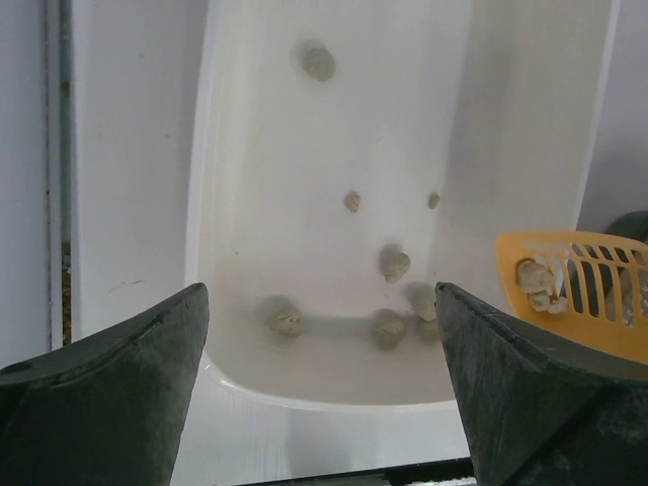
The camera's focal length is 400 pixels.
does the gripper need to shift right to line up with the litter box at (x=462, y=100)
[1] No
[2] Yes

[2]

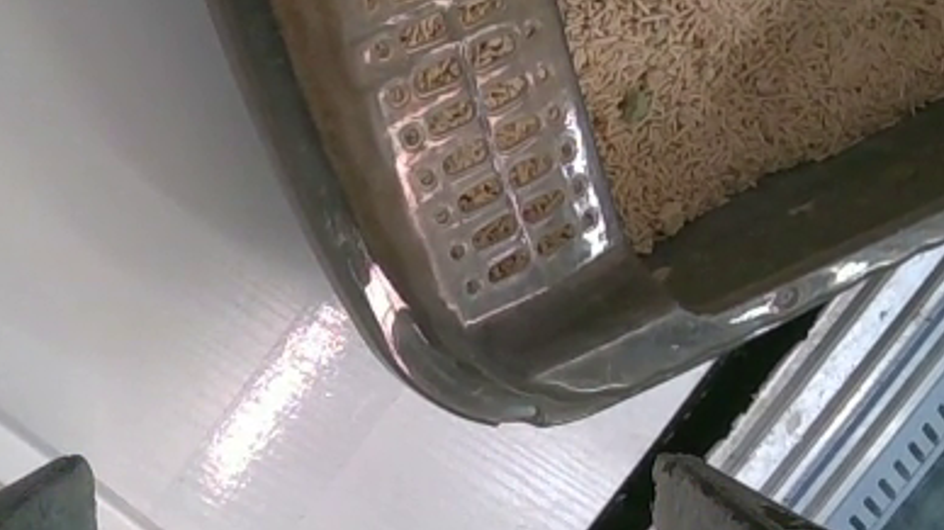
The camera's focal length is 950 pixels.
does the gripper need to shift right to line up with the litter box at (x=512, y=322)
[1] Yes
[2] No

[1]

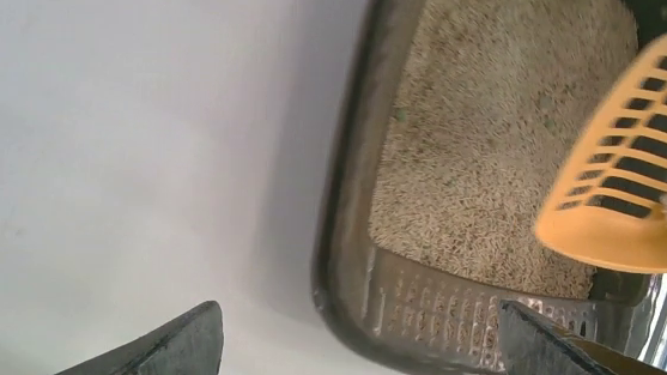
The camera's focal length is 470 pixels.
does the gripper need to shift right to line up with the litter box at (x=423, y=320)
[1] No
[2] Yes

[2]

